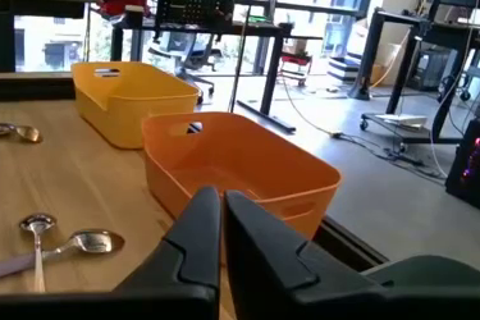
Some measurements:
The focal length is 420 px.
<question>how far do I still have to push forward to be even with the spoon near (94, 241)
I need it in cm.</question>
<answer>Roughly 21.8 cm ahead of the tips.</answer>
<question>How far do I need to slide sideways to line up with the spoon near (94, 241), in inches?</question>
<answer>3.9 in to the left, roughly.</answer>
